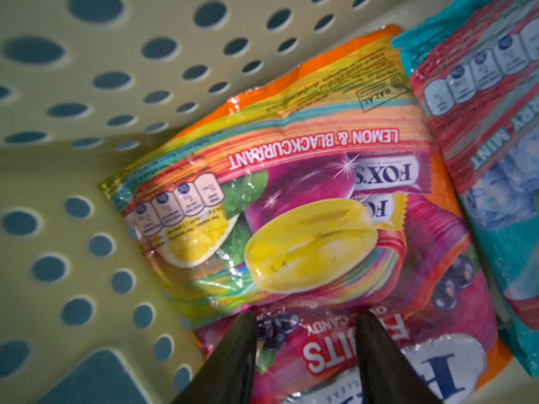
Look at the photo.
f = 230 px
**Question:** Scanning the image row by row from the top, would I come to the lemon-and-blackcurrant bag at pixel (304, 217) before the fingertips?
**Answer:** yes

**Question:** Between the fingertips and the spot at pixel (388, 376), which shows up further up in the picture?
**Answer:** the fingertips

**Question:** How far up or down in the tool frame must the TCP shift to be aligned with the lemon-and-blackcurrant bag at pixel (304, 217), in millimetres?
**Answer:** 40 millimetres up

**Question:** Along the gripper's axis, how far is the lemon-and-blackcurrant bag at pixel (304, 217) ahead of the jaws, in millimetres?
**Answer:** 17 millimetres

